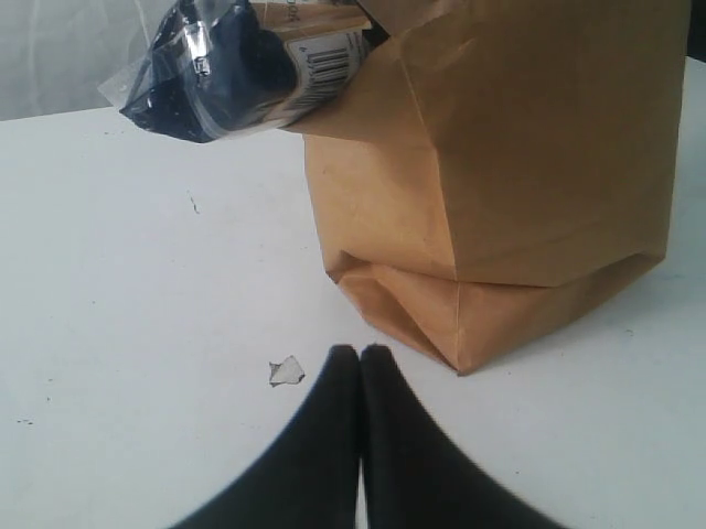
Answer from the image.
Distance from camera to pixel 18,206 minus distance to pixel 256,424: what is it? about 17 cm
Roughly how far is pixel 49,258 from pixel 556,61 in the actual scene? about 36 cm
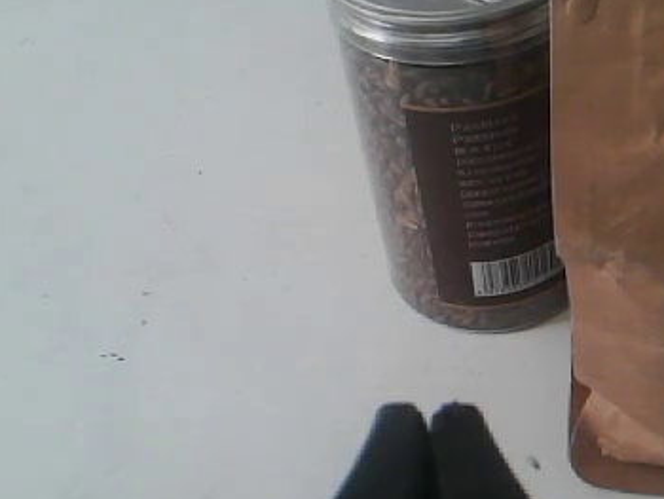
Distance from camera to pixel 450,336 minus distance to pixel 560,236: what is it? about 10 cm
Roughly how far is pixel 21,219 from pixel 429,33 in the actual scene? about 24 cm
